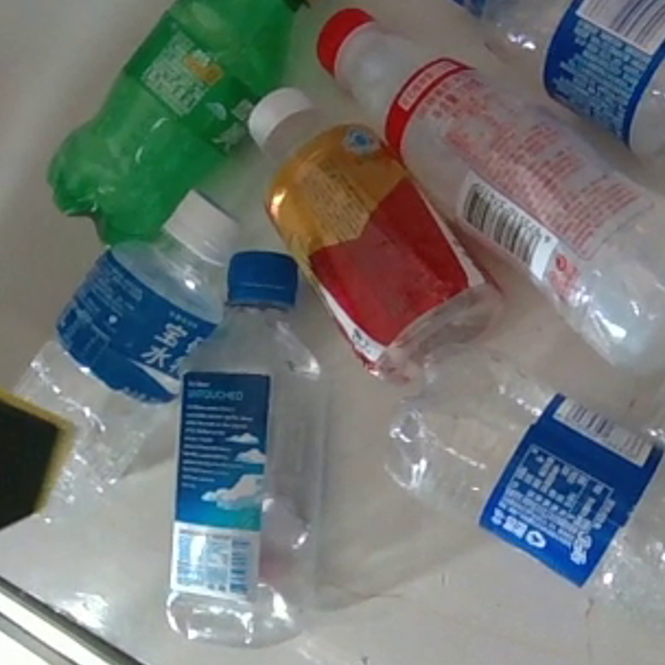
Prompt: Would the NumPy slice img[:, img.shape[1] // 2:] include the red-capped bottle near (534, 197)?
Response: yes

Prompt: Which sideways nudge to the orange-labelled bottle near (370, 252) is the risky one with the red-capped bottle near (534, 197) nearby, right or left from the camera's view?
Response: right

